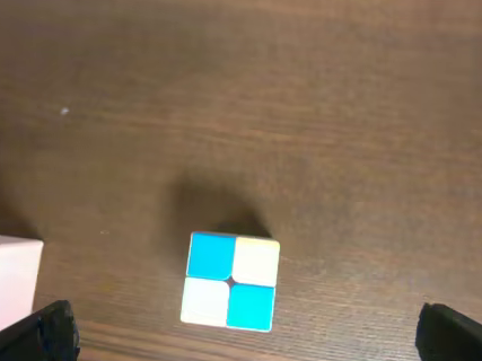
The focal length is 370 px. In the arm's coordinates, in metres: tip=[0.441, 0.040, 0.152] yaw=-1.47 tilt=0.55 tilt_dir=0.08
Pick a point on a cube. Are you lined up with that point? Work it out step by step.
Cube: pixel (233, 266)
Where the gripper would land: (247, 274)
Gap right in the image: about -0.009 m
Gap up in the image: about 0.005 m
Image right, in the arm's axes = (cos(yaw), sin(yaw)) = (cos(-1.47), sin(-1.47)) = (0.101, -0.995)
Image up, in the arm's axes = (-sin(yaw), cos(yaw)) = (0.995, 0.101)
Move = gap right * image right + gap up * image up = -0.009 * (0.101, -0.995) + 0.005 * (0.995, 0.101) = (0.004, 0.009) m
New position = tip + move = (0.441, 0.040) + (0.004, 0.009) = (0.445, 0.049) m
Length of the move = sqrt(0.004^2 + 0.009^2) = 0.010 m
Lined up (within 0.02 m)? 0.010 < 0.02, so yes
